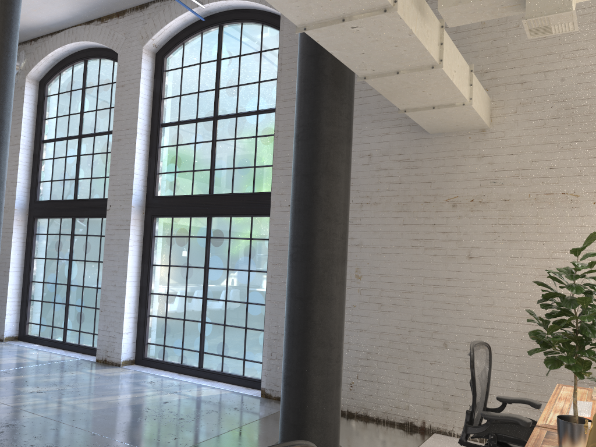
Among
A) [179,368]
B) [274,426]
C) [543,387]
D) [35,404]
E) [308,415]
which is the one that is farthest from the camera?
[179,368]

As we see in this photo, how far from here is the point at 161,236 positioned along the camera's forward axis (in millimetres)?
7662

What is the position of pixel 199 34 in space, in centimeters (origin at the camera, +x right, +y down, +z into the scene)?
(-144, -291, 759)

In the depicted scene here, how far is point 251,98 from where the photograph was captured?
23.0 feet

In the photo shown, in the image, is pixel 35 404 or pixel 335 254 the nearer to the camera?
pixel 335 254

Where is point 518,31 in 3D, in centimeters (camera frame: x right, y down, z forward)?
(212, -193, 497)

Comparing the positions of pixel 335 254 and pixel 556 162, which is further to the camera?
pixel 556 162

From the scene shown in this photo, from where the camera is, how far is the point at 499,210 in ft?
16.2

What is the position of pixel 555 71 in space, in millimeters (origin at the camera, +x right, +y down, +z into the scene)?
(2381, -1481, 4772)

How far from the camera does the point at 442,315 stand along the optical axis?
5.13 m

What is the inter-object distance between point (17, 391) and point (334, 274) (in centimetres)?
409

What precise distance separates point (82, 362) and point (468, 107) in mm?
6378

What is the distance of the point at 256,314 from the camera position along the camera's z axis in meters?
6.67

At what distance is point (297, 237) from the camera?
174 inches

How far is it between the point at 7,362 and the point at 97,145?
11.9ft

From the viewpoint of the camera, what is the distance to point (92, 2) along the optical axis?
7864mm

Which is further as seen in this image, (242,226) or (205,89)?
(205,89)

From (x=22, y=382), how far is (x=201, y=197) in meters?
3.21

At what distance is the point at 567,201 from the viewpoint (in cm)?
464

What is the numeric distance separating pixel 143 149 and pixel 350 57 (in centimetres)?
506

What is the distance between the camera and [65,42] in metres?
8.77

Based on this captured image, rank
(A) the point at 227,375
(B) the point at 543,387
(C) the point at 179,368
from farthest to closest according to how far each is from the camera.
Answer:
1. (C) the point at 179,368
2. (A) the point at 227,375
3. (B) the point at 543,387

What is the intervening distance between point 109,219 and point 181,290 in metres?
1.64
